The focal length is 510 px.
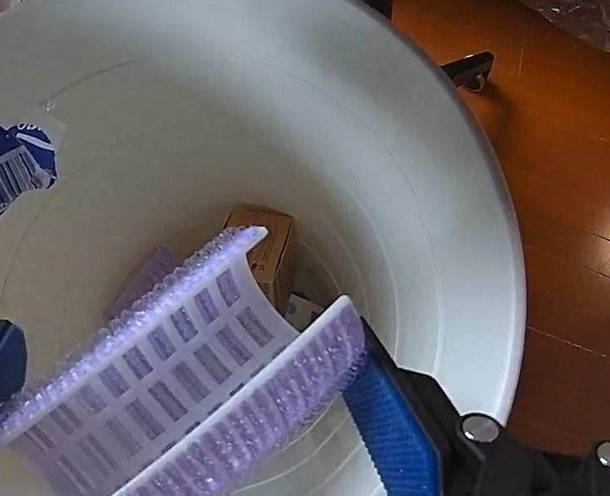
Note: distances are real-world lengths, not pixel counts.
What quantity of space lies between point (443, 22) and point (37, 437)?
107.9 cm

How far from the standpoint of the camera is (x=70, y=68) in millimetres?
216

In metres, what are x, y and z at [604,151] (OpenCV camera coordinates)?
(0.614, -0.171, 0.882)

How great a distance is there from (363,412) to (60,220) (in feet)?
0.765

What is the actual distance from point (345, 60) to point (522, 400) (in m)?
0.788

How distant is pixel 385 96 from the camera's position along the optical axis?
174mm

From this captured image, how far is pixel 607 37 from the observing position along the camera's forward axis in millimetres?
536

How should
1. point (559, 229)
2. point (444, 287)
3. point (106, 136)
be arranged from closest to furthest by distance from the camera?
point (444, 287)
point (106, 136)
point (559, 229)

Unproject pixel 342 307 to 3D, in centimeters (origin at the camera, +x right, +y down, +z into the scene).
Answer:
(0.7, 1.1, 9.7)

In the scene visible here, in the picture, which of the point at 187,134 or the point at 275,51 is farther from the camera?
the point at 187,134

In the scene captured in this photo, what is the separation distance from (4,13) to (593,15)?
63.1 cm

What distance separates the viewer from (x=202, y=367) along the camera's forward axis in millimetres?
98

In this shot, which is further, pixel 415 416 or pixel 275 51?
pixel 275 51

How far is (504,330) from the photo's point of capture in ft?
0.462

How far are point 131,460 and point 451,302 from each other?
0.124 metres

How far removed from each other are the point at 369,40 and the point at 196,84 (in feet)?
0.328

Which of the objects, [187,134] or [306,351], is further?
[187,134]

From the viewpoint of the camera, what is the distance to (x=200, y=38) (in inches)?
8.10

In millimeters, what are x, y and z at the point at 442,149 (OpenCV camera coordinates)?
(46, -31, 162)

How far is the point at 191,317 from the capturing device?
0.097 metres

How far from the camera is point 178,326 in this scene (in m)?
0.095

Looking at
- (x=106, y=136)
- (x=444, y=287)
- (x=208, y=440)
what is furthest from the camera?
(x=106, y=136)

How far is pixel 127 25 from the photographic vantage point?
0.670 feet
